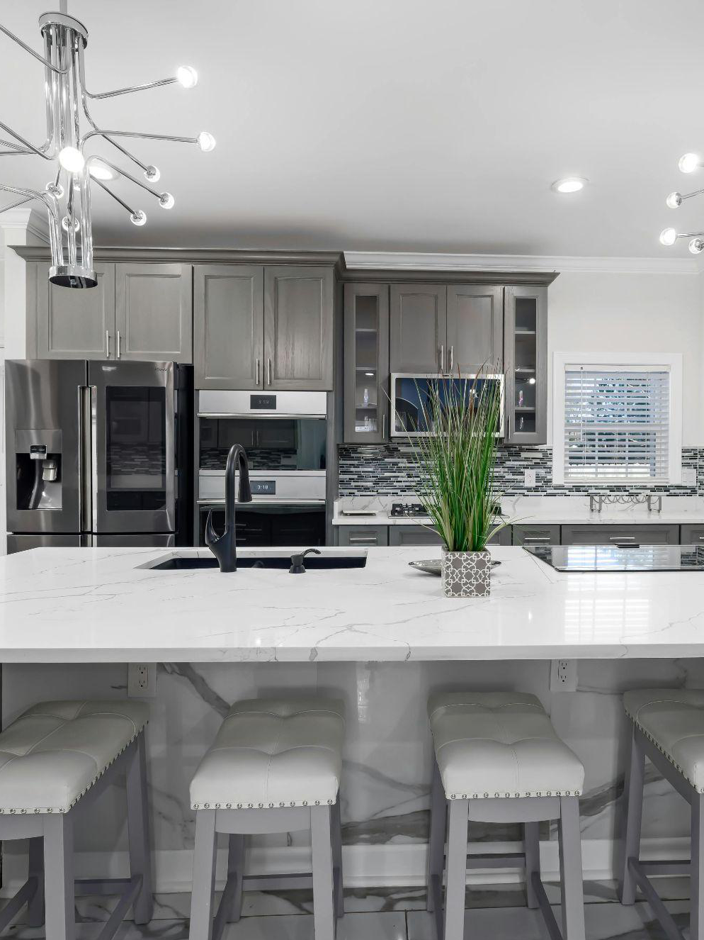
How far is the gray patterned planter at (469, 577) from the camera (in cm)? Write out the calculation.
Endpoints: (441, 574), (490, 574)
Physical size ~ 11.3 cm
Size in the image = 490 - 441 = 49 px
Focal length ~ 700 px
Distance = focal length * physical size / size in the image = 700 * 11.3 / 49 = 161.4 cm
